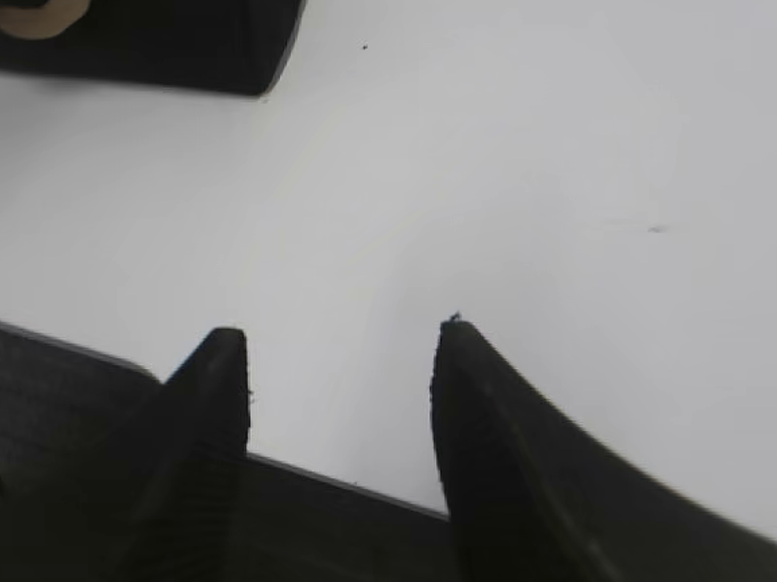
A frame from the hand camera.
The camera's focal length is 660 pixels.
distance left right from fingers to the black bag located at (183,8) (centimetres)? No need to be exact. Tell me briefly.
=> It comes to 8 cm to the left.
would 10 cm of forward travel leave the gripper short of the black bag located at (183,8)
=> Yes.
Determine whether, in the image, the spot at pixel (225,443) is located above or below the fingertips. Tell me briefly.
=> In the image, the spot at pixel (225,443) is below the fingertips.
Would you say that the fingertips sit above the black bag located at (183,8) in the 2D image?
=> No.
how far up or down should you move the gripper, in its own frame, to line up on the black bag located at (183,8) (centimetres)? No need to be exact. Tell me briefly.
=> Moving 4 cm up aligns it.
